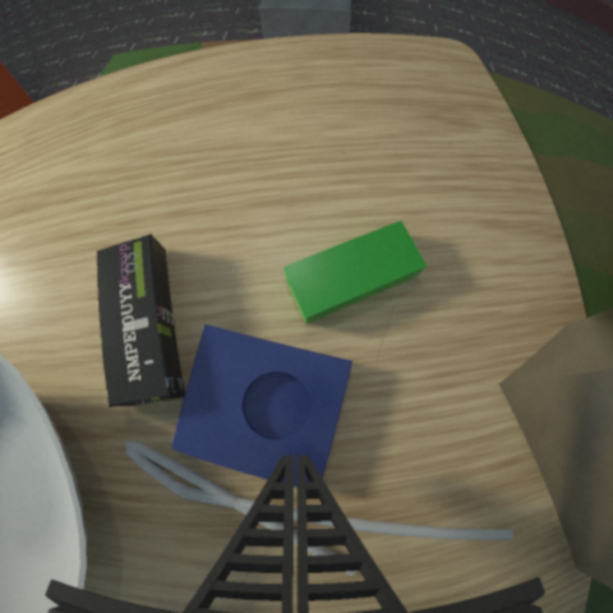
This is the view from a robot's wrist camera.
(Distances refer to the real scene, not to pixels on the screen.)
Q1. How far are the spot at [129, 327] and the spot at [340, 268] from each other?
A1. 8.9 cm

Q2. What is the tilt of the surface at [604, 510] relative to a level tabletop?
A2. 90 deg

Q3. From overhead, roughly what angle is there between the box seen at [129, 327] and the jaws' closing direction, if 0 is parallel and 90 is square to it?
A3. 78 deg

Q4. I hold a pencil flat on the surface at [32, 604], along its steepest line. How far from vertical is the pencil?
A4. 39 deg

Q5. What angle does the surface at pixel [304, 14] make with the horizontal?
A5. 89 deg

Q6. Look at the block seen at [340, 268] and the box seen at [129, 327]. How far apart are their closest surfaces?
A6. 5.3 cm

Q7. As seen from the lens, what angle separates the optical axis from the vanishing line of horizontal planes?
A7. 76 deg

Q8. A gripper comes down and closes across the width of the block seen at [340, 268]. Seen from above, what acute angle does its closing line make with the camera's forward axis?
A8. 23 deg

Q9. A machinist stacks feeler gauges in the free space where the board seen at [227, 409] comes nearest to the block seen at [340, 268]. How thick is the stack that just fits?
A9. 1.1 cm

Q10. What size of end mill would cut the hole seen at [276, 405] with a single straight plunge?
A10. 2.7 cm

